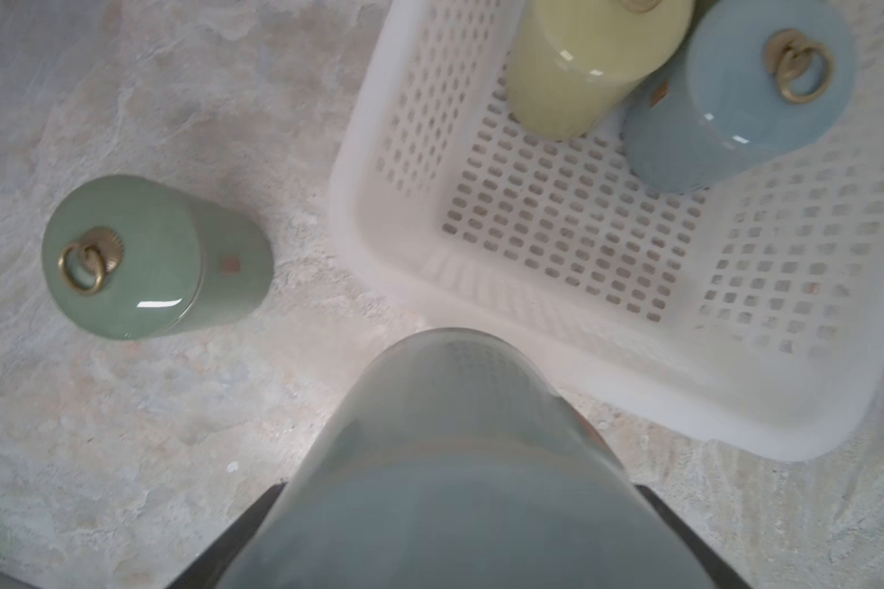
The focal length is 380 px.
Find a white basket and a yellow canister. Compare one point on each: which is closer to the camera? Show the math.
White basket: pixel (714, 308), depth ≈ 25.6 cm
Yellow canister: pixel (609, 8), depth ≈ 17.8 cm
Depths: 17.8 < 25.6
Closer to the camera: yellow canister
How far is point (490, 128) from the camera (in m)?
0.28
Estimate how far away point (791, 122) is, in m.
0.18
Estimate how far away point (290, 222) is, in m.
0.28
